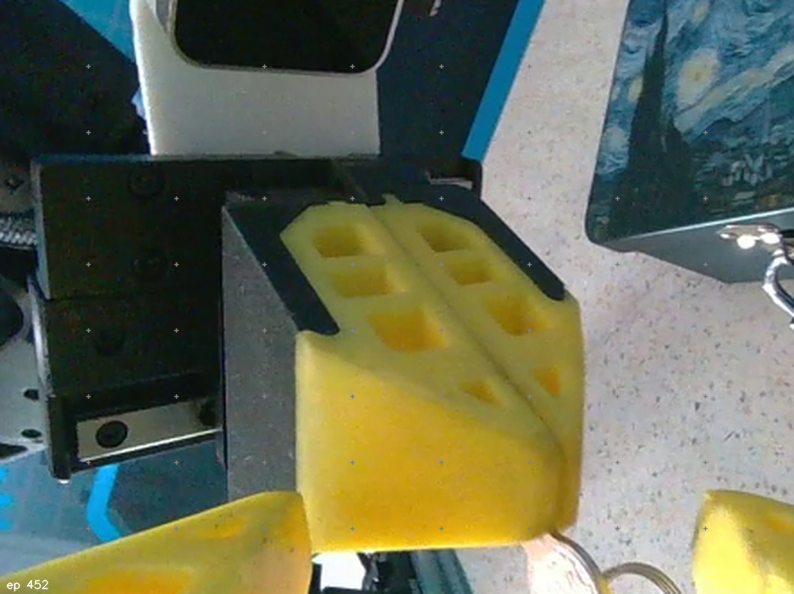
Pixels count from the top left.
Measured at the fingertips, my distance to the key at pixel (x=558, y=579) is 1 cm.
